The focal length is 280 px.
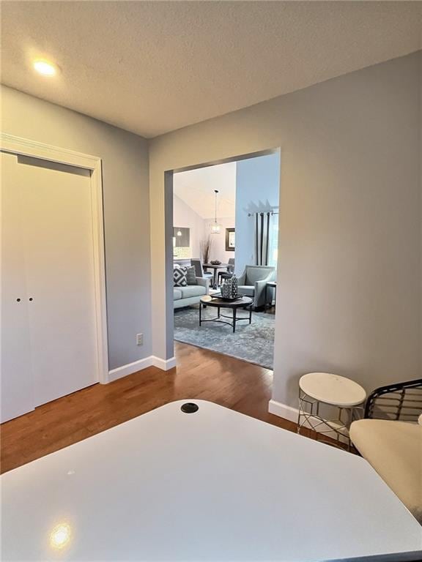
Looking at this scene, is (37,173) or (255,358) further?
(255,358)

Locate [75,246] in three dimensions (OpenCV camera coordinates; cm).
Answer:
(-121, -31, 250)

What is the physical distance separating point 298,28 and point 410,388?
1.99 m

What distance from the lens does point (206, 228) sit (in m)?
10.5

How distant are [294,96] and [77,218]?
78.9 inches

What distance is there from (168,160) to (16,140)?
4.15 ft

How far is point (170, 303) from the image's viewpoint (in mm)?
3090

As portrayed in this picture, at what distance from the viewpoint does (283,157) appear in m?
2.06

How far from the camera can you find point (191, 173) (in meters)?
8.01

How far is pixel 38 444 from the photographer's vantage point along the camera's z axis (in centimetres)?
192

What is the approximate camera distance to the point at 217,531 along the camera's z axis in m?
0.62

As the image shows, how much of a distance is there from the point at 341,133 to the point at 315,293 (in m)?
1.07

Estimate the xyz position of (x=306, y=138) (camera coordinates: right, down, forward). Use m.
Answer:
(0.67, -1.00, 1.95)

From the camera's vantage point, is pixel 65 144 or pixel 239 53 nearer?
pixel 239 53

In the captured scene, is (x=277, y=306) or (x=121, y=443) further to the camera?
(x=277, y=306)

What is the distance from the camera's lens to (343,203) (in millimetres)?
1850

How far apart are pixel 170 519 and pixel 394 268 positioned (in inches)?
67.9

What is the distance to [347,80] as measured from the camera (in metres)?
1.77

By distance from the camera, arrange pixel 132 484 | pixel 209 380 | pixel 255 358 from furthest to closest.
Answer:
pixel 255 358 > pixel 209 380 > pixel 132 484

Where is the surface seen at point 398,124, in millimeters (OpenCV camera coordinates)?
(1097, -917, 1626)

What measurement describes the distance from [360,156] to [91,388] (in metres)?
2.92

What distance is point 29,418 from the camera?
7.22 ft

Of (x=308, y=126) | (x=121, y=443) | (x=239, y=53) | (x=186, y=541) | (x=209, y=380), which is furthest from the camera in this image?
(x=209, y=380)
